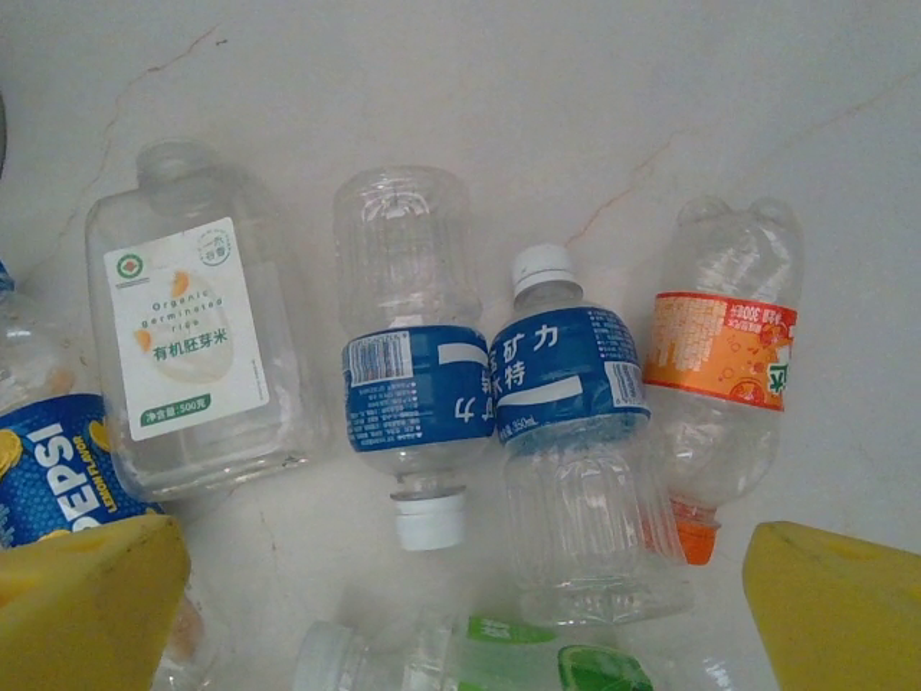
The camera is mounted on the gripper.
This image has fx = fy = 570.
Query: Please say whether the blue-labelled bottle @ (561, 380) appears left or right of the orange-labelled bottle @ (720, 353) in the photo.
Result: left
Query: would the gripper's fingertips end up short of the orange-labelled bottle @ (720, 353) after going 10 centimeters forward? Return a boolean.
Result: True
